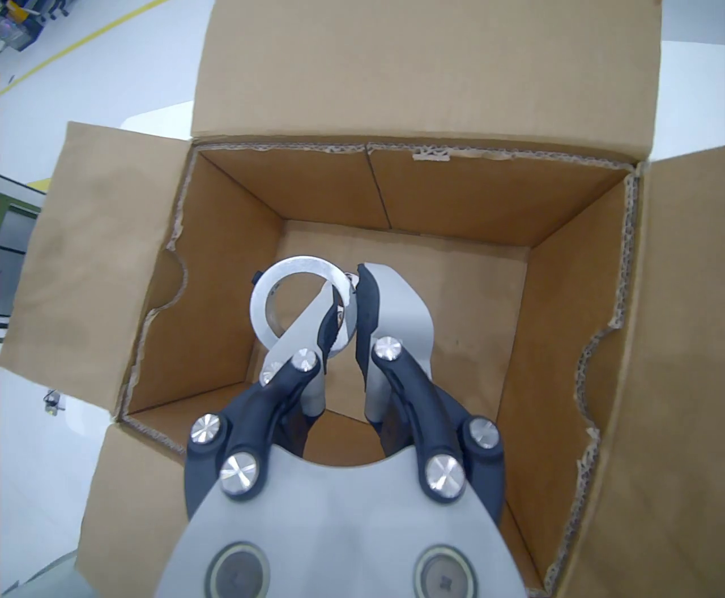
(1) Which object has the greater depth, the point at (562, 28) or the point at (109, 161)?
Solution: point at (109, 161)
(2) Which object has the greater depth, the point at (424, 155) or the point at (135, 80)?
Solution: point at (135, 80)
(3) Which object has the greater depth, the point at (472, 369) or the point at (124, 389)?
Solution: point at (472, 369)
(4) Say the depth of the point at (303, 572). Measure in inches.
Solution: 1.7
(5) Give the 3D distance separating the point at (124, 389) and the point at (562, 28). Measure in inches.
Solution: 14.5
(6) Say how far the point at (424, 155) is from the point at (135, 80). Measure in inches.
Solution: 94.3
